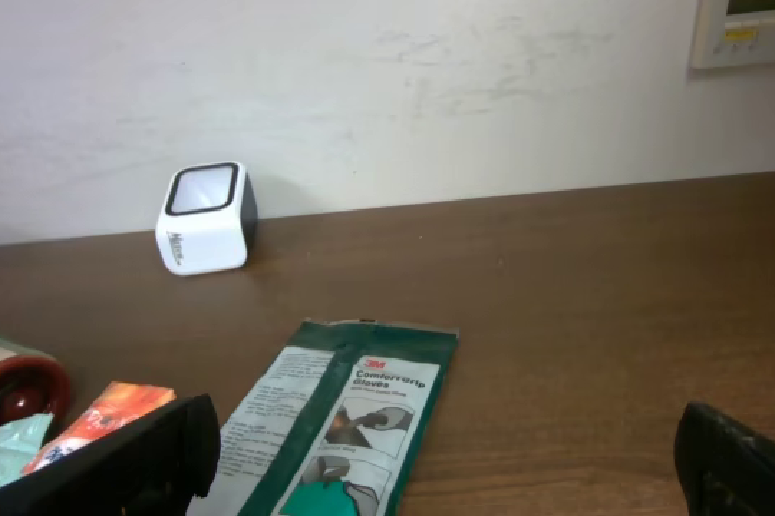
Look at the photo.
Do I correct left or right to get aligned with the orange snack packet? Left.
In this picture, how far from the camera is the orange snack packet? 12.3 inches.
